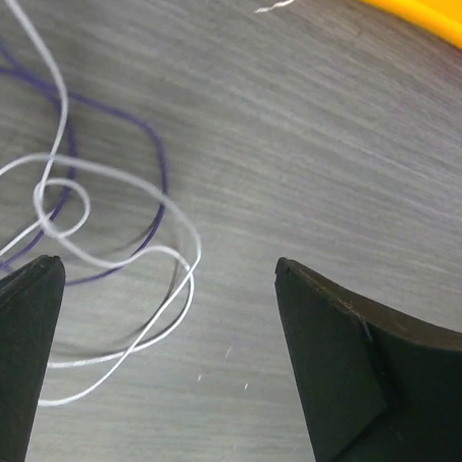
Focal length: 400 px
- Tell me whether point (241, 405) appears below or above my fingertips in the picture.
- Below.
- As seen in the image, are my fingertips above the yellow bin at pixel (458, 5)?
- No.
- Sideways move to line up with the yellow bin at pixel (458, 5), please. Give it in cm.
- 12.2cm right.
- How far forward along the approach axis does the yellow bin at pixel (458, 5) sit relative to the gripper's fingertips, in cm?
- Roughly 9.2cm.
